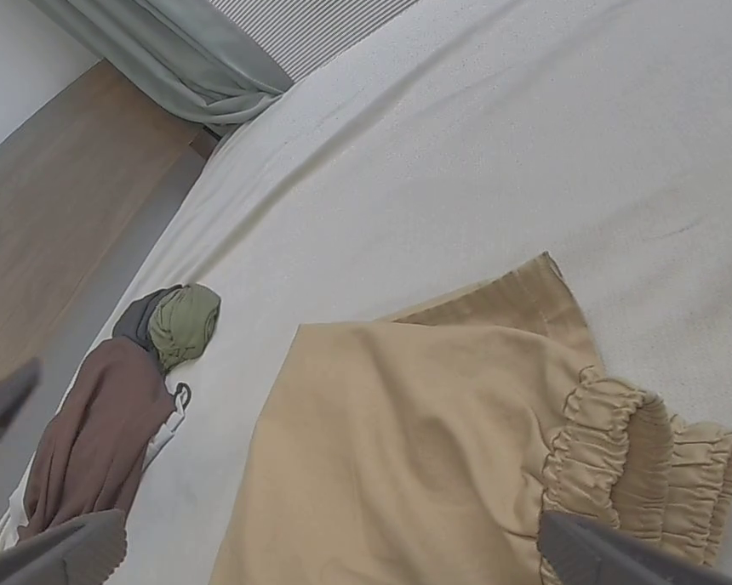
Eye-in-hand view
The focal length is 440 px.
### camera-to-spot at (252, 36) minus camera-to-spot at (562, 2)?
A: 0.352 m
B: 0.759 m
B

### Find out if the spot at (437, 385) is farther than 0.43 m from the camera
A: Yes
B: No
B

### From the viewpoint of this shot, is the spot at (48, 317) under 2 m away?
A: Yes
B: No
A

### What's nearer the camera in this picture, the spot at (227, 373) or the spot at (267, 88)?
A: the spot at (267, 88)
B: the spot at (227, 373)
B

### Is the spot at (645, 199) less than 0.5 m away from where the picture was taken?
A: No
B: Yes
B

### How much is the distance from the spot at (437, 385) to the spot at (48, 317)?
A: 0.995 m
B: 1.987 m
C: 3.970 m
A

